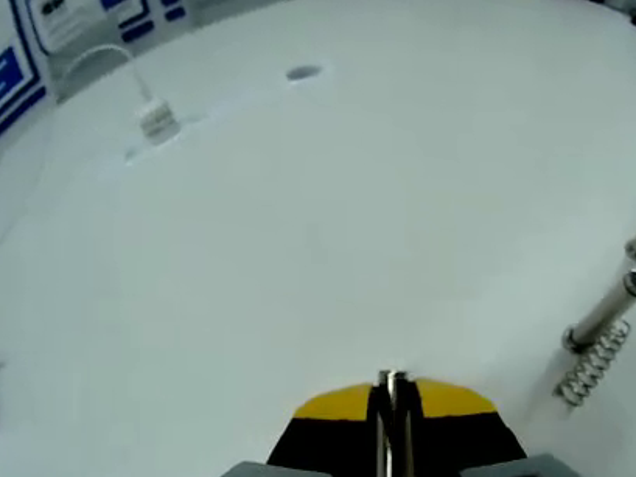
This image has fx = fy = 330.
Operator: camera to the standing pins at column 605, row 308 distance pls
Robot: ~9.0 centimetres
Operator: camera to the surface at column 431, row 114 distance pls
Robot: ~25.4 centimetres
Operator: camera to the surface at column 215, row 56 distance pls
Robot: ~47.1 centimetres
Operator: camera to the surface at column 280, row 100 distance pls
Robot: ~31.1 centimetres
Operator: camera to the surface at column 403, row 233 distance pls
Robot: ~18.1 centimetres
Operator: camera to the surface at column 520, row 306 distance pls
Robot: ~13.9 centimetres
